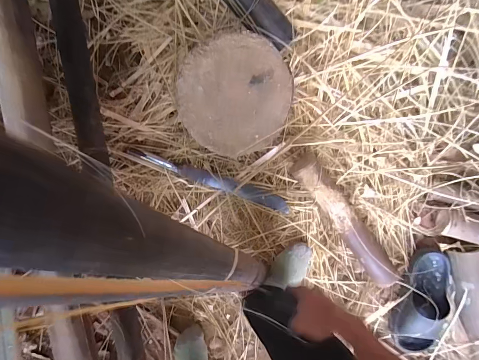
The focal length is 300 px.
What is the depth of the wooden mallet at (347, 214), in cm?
75.5
